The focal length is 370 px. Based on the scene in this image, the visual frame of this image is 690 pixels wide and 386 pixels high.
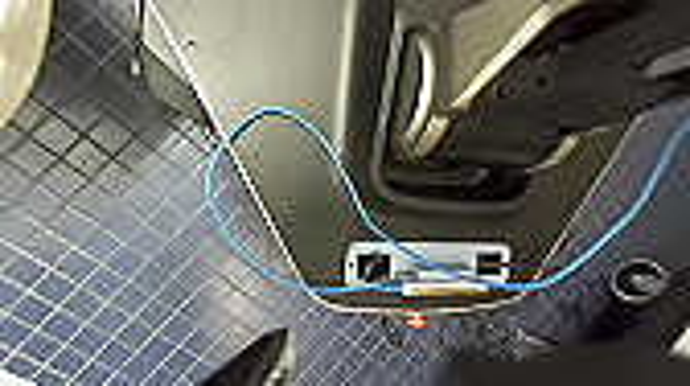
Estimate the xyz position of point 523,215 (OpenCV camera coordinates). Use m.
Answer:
(0.235, 0.016, 0.468)

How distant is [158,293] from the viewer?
0.704 meters

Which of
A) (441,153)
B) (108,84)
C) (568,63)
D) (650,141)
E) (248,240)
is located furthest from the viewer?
(650,141)

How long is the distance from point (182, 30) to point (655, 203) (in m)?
1.246

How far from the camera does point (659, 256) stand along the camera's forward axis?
108.9cm

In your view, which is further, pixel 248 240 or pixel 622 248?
pixel 622 248

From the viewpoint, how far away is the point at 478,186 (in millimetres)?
475

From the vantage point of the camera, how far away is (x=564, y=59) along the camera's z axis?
0.228 m

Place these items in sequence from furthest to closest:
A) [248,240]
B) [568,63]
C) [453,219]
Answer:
[248,240]
[453,219]
[568,63]

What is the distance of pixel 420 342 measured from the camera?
0.926 metres

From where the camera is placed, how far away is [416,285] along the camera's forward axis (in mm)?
396

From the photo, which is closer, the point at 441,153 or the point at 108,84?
the point at 441,153

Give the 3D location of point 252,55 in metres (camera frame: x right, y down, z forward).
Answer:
(-0.081, -0.139, 0.347)

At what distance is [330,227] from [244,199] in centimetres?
36.3

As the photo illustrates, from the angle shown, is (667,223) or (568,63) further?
(667,223)

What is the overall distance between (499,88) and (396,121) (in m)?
0.107

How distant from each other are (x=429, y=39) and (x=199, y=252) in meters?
0.575

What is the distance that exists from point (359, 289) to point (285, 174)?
0.478ft

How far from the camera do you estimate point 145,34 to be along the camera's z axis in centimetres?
33.3

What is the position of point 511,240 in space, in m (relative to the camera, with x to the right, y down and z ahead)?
(0.219, 0.047, 0.467)

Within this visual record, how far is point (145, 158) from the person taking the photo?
0.644 m

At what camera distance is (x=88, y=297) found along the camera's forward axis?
668 millimetres

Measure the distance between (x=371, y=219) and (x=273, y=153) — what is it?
0.126m
